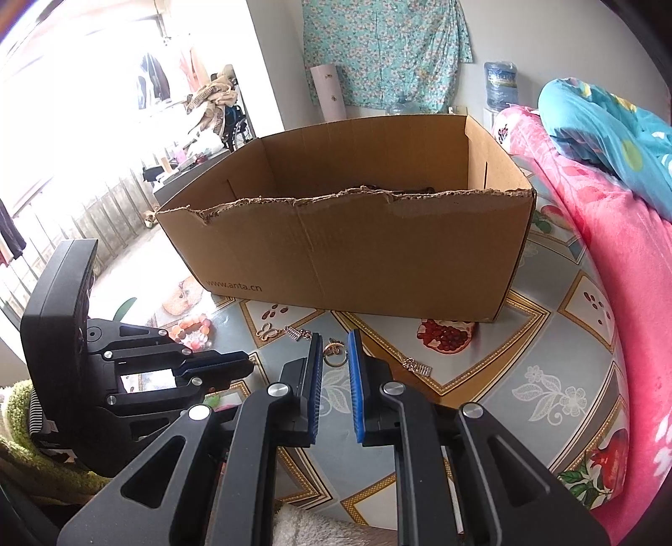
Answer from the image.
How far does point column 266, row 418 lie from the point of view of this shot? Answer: The camera is 6.7 cm from point column 266, row 418.
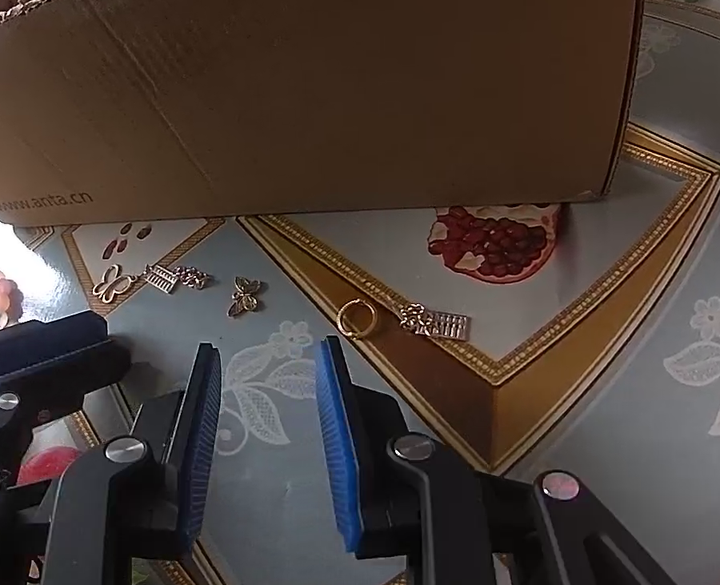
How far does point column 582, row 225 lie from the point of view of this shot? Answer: The camera is 15.4 cm from point column 582, row 225.
